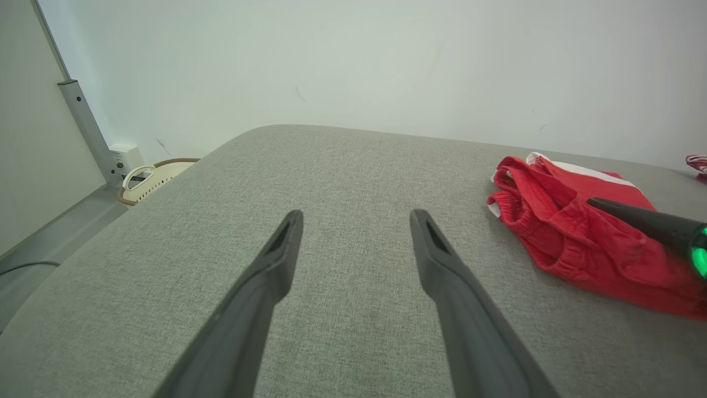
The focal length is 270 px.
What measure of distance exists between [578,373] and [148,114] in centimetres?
93.7

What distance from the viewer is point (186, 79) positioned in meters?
0.644

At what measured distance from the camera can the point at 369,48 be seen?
0.544 meters

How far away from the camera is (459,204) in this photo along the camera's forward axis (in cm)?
27.2

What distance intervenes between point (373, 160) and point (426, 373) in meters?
0.244

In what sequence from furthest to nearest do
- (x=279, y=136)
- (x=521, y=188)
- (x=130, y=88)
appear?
(x=130, y=88)
(x=279, y=136)
(x=521, y=188)

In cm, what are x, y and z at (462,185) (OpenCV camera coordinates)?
(12.5, -0.7, 30.3)

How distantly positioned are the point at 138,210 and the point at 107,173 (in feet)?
2.185

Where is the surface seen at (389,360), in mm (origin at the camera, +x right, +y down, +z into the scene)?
(23, 102, 161)

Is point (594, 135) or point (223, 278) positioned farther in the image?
point (594, 135)

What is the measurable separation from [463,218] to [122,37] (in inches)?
33.60

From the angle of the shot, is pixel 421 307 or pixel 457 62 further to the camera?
pixel 457 62

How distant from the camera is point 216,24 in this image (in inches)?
22.52

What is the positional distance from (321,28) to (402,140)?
31.1 cm

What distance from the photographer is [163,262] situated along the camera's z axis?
0.220 metres

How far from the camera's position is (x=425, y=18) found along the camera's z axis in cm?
50.2

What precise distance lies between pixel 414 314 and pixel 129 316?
0.199 metres

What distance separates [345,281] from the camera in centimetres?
20.2

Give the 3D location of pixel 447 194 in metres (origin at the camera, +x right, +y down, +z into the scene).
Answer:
(0.102, 0.004, 0.287)

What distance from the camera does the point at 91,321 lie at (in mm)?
180

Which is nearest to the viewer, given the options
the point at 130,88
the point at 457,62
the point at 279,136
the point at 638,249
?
the point at 638,249

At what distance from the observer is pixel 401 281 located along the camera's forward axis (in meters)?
0.201

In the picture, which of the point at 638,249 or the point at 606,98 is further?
the point at 606,98
